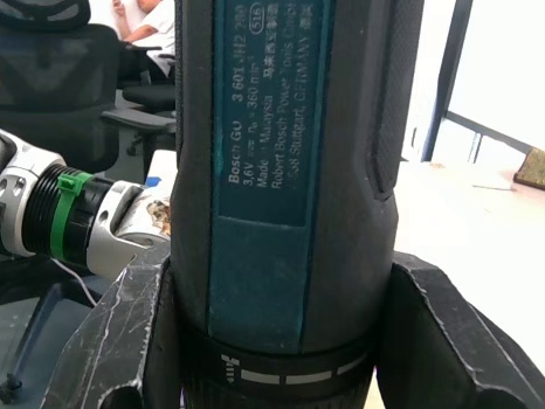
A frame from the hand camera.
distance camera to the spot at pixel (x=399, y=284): 77 mm
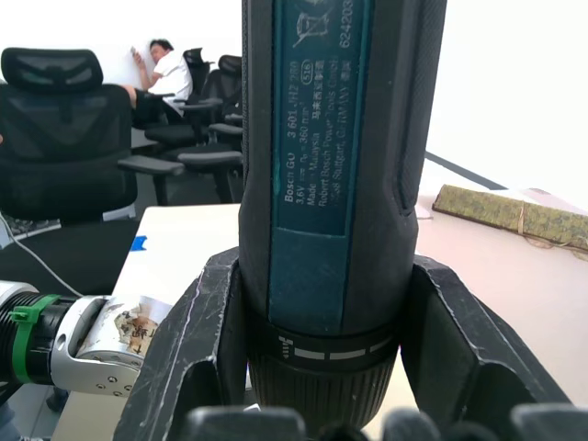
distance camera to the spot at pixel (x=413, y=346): 76 mm
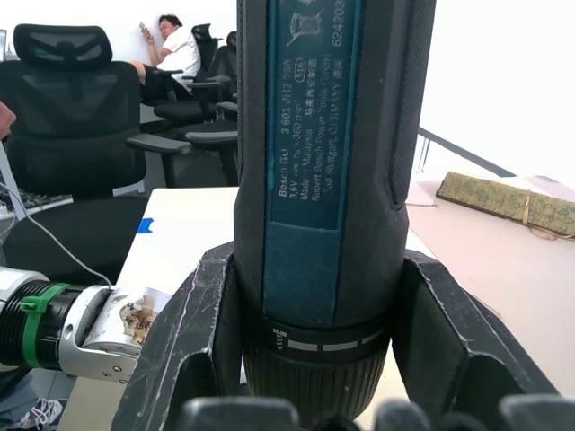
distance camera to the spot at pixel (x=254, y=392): 91 mm
